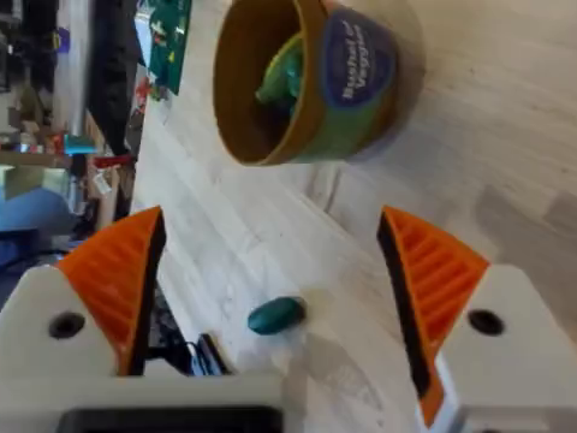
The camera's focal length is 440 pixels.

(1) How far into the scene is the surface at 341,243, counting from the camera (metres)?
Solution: 0.398 meters.
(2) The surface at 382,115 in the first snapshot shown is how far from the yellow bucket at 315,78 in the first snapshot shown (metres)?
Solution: 0.080 meters.
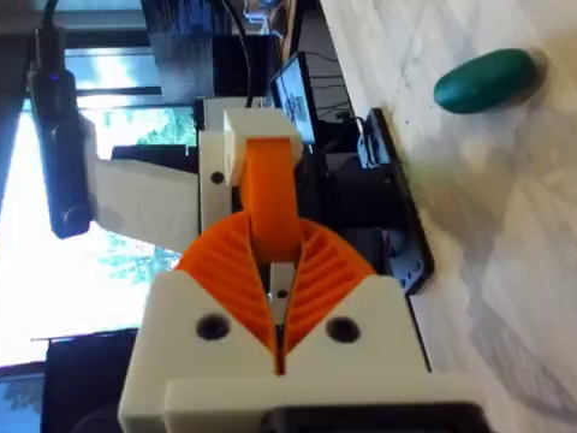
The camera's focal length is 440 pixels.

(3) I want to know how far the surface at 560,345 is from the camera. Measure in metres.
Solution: 0.257 meters.
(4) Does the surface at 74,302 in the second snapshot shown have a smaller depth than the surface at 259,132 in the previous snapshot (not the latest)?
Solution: No.
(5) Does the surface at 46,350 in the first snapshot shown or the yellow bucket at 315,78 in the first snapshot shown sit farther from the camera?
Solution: The yellow bucket at 315,78 in the first snapshot shown.
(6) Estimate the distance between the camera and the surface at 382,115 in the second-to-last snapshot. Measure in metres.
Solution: 0.333 meters.
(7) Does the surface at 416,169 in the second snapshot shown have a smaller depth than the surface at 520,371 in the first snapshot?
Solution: No.
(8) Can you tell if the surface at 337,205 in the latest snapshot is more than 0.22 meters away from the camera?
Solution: Yes.
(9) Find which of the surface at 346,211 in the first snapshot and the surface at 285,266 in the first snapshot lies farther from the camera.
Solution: The surface at 285,266 in the first snapshot.
